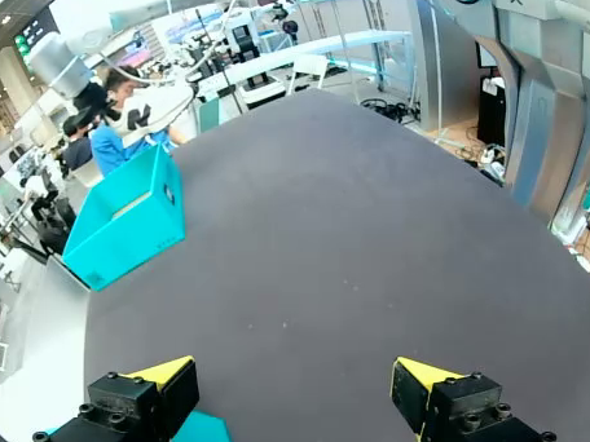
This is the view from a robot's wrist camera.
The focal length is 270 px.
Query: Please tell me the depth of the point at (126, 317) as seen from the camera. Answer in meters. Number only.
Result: 0.474
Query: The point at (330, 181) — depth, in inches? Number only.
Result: 23.5
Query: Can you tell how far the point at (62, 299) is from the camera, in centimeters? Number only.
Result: 102.1
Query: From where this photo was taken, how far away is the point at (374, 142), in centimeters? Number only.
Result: 67.2
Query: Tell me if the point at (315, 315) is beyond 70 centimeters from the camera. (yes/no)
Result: No.
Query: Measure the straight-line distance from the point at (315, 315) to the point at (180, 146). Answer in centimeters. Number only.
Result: 98.8
